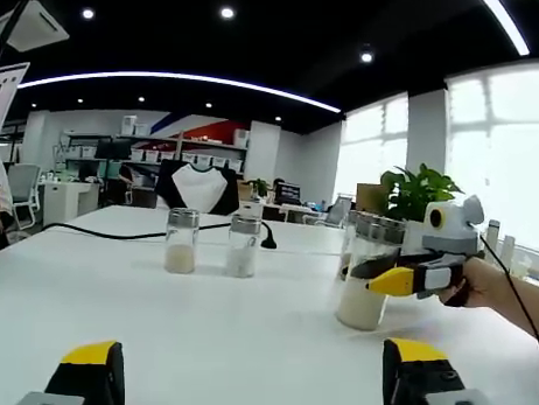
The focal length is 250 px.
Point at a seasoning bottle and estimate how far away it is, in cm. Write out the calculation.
Location: (183, 221)
Opposite edges: (165, 239), (197, 242)
Size in the image = √((197 - 165)² + (242 - 239)²) = 32 px
Actual size ≈ 4.5 cm
Distance = focal length × actual size / size in the image = 250 × 4.5 / 32 = 35.2 cm
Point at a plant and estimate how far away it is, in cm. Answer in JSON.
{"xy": [412, 191], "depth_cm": 76.5}
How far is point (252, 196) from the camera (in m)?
3.13
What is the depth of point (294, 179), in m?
5.40
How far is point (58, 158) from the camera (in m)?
4.05
